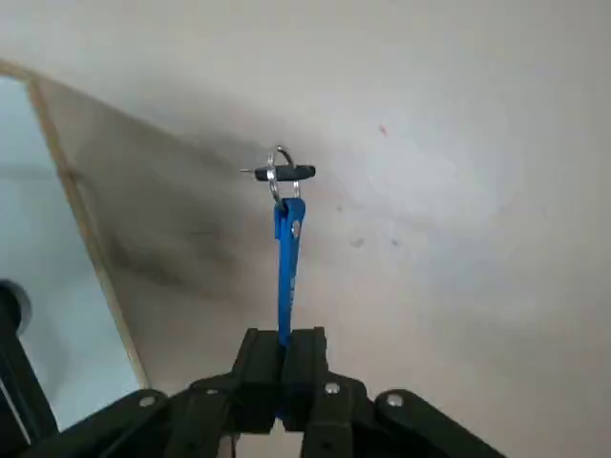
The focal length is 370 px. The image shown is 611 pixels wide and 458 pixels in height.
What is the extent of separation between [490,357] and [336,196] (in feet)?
0.74

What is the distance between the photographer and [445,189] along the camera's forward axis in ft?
1.09

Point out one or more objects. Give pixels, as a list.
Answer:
- key (288,248)

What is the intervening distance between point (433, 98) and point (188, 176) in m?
0.22

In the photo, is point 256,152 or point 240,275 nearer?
point 256,152

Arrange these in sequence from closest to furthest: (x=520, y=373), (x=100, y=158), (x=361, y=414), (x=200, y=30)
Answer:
(x=361, y=414) < (x=200, y=30) < (x=100, y=158) < (x=520, y=373)

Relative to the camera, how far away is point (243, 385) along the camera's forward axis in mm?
109

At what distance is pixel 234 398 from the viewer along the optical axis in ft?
0.34

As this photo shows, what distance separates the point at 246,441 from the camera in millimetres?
390

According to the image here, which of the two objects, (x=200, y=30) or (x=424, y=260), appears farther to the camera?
(x=424, y=260)

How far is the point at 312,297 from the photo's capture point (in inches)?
13.93

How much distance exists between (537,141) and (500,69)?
71 mm

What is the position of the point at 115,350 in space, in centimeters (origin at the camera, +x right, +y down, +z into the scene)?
(-17.8, 10.8, 33.8)

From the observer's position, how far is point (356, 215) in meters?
0.34

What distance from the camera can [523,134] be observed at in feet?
1.05

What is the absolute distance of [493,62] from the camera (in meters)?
0.31

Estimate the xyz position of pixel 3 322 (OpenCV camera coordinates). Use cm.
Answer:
(-16.1, 4.7, 19.4)

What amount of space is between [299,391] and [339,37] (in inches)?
11.29
